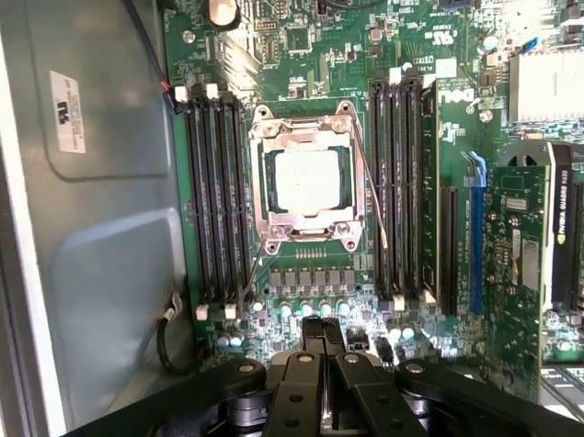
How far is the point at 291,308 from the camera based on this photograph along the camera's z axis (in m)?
0.264

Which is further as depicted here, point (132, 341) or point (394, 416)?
point (132, 341)

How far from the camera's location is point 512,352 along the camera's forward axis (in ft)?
0.686

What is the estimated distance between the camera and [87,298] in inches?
5.96

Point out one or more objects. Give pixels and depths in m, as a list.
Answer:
- socket (267,137): 0.244 m
- cpu (306,179): 0.244 m

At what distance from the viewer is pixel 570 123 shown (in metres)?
0.240

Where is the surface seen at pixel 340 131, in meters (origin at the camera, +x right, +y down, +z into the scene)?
(0.032, -0.058, 0.241)

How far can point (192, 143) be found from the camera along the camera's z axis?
0.248m

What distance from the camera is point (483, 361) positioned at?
0.808 ft

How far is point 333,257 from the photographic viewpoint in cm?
25.8

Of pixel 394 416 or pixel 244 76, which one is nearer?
pixel 394 416

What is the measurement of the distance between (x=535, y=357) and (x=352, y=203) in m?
0.135

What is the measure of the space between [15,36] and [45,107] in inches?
0.92

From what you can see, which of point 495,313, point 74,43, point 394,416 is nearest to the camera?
point 394,416

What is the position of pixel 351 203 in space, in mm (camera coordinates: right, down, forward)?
(41, -10, 247)

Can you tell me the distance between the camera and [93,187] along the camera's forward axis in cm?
15.9

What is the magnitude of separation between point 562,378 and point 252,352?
22.1 centimetres

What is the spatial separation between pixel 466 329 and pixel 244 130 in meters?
0.214
